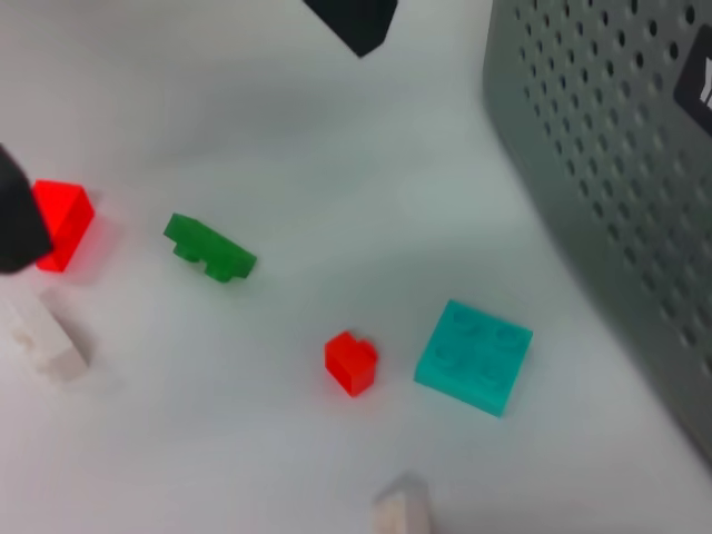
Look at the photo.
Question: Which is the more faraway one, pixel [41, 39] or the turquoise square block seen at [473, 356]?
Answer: Pixel [41, 39].

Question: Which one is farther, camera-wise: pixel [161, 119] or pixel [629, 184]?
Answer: Pixel [161, 119].

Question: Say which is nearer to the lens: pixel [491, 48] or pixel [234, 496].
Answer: Pixel [234, 496].

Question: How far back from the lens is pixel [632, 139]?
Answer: 201 millimetres.

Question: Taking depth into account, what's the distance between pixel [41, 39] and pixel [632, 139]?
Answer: 290 millimetres.

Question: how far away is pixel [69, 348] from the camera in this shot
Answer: 221 millimetres.

